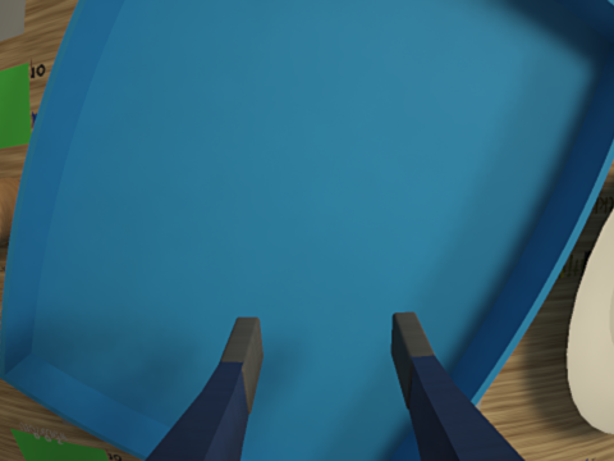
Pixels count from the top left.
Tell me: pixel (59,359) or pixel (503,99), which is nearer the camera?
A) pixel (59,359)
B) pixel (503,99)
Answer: B
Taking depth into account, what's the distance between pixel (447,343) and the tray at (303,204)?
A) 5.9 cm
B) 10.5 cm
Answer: B
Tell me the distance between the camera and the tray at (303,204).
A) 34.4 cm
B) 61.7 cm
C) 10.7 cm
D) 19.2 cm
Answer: D
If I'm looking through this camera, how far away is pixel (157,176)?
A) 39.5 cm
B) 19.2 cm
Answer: B
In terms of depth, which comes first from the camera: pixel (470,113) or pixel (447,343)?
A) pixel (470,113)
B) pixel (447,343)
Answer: A
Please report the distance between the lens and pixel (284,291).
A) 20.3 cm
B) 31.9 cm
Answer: A
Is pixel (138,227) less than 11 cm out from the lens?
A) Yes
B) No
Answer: B
